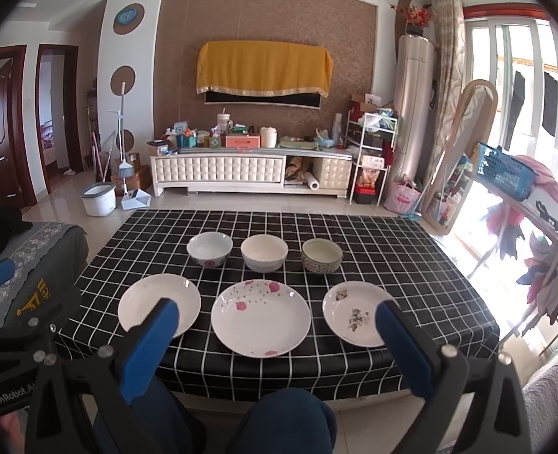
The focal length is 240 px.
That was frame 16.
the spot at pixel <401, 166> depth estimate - 1.87 m
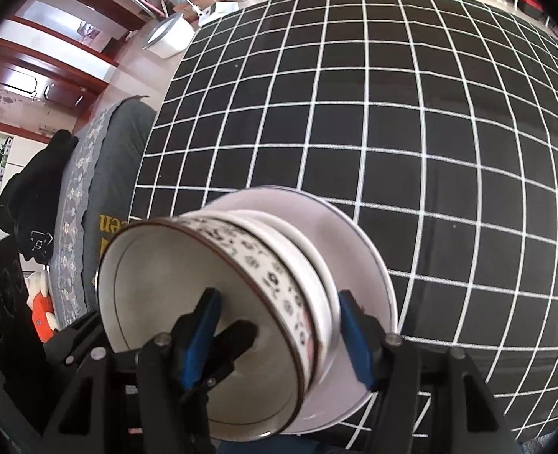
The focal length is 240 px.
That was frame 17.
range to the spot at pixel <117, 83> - 1.51 m
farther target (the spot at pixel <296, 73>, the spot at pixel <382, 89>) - The spot at pixel <296, 73>
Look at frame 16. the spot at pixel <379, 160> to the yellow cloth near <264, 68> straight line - 1.26 m
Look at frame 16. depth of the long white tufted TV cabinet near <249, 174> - 1.87 m
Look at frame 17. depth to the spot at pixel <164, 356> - 0.07 m
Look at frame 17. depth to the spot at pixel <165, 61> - 1.13 m
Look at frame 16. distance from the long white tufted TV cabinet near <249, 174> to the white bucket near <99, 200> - 1.25 m
